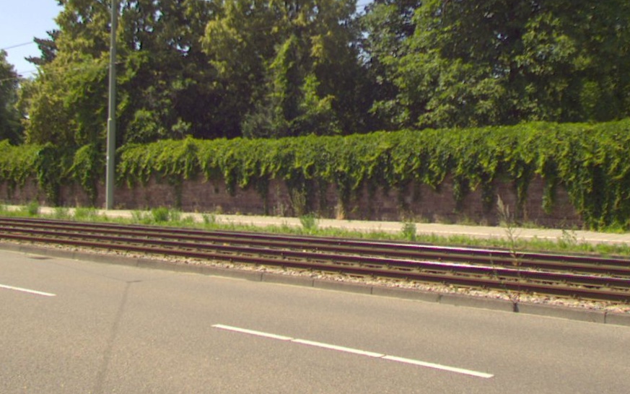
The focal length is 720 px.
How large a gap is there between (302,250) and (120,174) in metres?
18.1

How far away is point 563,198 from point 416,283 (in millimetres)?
11270

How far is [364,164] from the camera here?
24399 mm

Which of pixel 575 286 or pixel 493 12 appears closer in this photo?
pixel 575 286

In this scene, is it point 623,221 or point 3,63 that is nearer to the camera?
point 623,221

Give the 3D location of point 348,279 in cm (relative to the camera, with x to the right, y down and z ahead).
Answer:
(50, 125, 1140)

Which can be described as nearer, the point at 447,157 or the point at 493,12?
the point at 447,157

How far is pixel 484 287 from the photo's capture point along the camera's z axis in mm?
10596

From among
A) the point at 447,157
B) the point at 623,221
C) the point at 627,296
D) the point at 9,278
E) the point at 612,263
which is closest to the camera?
the point at 627,296

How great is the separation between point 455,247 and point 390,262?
8.03 feet

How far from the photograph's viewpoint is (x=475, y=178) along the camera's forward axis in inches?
869

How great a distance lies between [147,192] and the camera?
3170cm

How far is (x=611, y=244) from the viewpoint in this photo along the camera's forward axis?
1685 cm

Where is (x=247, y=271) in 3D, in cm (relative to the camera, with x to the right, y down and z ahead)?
(-111, 117, 1168)

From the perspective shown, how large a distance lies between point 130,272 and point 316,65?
24.6 m

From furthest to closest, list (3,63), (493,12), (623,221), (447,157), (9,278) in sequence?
(3,63), (493,12), (447,157), (623,221), (9,278)

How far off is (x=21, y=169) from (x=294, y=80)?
55.9 feet

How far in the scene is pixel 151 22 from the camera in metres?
40.4

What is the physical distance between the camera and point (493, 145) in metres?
21.7

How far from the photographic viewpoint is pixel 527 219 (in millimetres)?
21360

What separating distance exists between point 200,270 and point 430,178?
41.2 ft

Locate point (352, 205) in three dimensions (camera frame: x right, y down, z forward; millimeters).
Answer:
(1259, 273, 25005)

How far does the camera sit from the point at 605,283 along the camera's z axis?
11.1 meters
